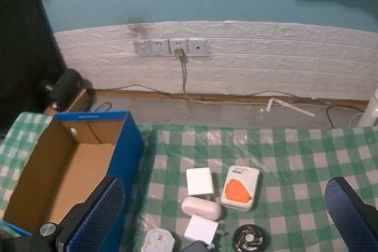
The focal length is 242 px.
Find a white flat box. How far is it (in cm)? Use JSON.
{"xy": [198, 181], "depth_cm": 46.8}
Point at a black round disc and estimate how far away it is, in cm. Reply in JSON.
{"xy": [250, 239], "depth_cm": 38.3}
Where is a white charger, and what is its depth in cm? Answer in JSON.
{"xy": [201, 229], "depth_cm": 39.9}
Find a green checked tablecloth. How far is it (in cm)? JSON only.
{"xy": [313, 171], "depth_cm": 50.7}
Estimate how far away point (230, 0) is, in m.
0.860
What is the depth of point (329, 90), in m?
1.099
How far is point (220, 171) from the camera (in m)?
0.516
